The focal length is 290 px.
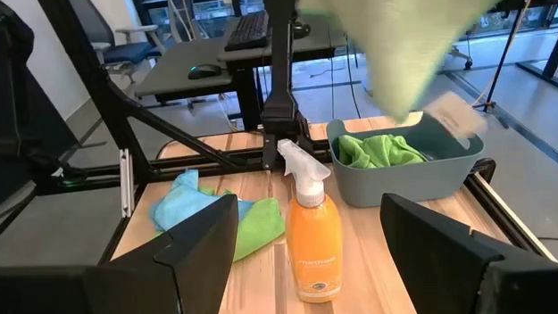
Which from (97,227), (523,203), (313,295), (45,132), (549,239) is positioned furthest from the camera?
(45,132)

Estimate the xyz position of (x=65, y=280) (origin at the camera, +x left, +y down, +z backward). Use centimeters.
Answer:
(2.6, 1.5, -3.5)

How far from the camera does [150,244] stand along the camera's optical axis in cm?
6.8

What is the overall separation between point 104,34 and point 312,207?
338.6 centimetres

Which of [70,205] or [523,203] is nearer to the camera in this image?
[523,203]

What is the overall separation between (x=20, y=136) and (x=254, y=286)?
615 millimetres

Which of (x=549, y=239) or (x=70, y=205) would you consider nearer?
(x=549, y=239)

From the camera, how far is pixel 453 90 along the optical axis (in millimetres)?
2739

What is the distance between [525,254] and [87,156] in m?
3.06

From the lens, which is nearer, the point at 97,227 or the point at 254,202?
the point at 254,202

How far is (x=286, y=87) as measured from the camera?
62.0cm

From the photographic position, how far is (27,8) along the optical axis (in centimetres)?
251.4

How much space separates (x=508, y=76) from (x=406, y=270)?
3714mm

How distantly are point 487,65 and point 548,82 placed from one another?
1.847 feet

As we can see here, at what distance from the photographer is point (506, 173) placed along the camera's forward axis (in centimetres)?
181.6

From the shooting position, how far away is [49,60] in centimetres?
273.9

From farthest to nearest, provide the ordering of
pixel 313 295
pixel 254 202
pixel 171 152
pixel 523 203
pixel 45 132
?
1. pixel 45 132
2. pixel 523 203
3. pixel 171 152
4. pixel 254 202
5. pixel 313 295

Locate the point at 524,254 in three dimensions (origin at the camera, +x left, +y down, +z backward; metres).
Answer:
(-0.054, 0.022, -0.062)

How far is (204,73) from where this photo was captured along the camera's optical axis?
3.594 feet

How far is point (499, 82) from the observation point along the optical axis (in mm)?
2790

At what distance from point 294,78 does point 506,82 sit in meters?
2.17

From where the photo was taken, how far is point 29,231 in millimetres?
1893

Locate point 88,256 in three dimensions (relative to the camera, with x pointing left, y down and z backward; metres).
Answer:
(1.091, 0.571, -1.670)
